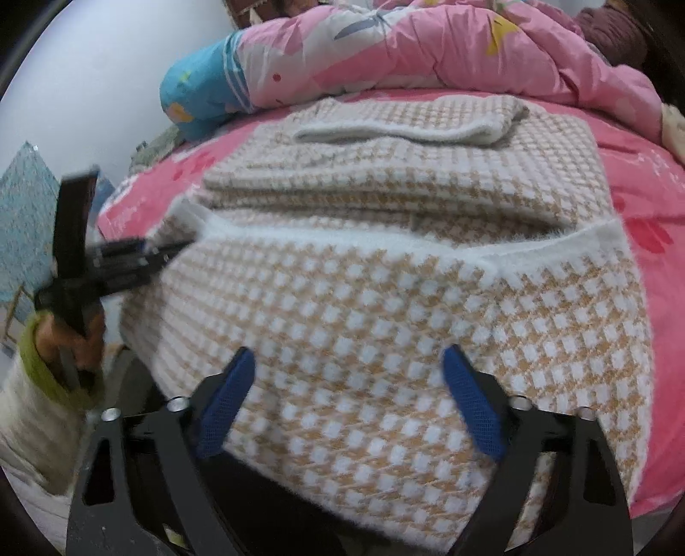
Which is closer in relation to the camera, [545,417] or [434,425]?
[545,417]

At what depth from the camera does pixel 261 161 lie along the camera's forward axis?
0.29 metres

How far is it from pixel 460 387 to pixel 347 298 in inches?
2.85

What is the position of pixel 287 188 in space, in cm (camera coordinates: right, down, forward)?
(-5.7, -8.6, 22.7)

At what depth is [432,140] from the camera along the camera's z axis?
0.21 m

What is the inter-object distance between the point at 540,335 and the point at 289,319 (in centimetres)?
13.5

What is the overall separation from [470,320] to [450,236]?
0.07 m

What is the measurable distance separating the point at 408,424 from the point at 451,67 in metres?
0.56

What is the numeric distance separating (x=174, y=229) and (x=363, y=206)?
215mm

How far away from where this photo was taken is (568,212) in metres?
0.11

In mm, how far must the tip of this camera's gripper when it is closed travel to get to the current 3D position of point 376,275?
43

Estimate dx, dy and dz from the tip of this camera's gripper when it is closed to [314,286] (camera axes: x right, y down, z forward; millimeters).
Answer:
(-21, -34, 19)

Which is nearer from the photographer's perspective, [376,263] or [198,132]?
[376,263]

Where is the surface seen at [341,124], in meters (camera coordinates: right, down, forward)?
(-0.009, -0.178, 0.260)

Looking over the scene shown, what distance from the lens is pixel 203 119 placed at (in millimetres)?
632

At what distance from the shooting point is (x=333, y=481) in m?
0.10

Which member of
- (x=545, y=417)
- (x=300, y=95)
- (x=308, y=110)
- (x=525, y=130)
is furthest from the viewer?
(x=300, y=95)

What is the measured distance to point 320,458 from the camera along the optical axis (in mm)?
105

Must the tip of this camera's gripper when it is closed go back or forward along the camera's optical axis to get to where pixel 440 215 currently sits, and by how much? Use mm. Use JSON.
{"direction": "forward", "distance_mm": 42}

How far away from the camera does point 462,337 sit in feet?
0.38

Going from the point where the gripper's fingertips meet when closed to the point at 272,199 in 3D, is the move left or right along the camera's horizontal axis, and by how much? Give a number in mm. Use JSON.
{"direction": "left", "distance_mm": 78}

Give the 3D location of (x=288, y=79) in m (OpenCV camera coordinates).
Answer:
(-0.135, -0.445, 0.441)

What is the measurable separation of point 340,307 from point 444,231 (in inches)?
3.43

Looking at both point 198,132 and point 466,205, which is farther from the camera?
point 198,132

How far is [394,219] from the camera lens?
0.600 feet

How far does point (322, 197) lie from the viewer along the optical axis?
0.684 ft

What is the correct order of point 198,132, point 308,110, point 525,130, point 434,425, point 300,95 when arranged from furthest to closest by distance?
point 198,132 > point 300,95 > point 308,110 > point 525,130 > point 434,425
